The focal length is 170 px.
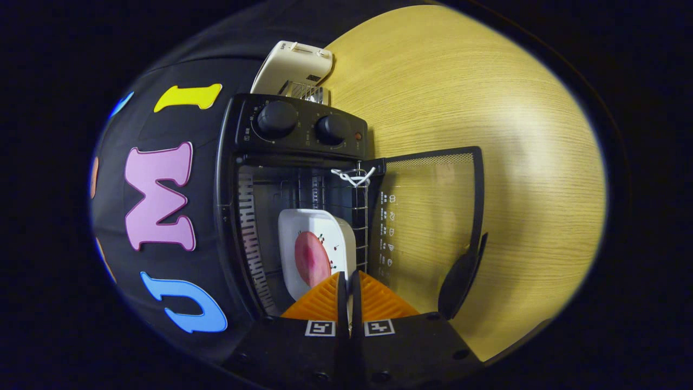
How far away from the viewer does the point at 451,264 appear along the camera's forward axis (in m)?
0.14

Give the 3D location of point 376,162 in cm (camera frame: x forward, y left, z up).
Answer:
(19.4, -2.8, 4.6)

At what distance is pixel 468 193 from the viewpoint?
0.13 meters

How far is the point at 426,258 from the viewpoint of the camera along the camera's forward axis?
0.16 m

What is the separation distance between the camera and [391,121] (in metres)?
0.19

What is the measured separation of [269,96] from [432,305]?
0.30 meters

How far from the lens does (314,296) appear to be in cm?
9.4

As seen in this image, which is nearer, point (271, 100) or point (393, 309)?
point (393, 309)

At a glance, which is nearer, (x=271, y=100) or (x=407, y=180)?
(x=271, y=100)

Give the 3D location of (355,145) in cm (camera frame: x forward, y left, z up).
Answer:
(19.0, -0.5, 6.7)

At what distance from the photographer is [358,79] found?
228 mm

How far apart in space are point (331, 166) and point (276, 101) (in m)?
0.10

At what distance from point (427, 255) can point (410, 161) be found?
11.5 centimetres

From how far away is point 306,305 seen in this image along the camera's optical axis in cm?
8.1

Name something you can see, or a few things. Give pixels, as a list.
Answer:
- white cord (353,176)
- dark handle (460,276)
- white plate (341,235)
- wire rack (335,200)
- toaster oven (294,179)
- cream-coloured appliance (292,67)

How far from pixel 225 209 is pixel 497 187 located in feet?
0.75

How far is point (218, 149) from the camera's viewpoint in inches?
4.27

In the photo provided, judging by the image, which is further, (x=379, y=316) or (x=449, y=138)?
(x=449, y=138)
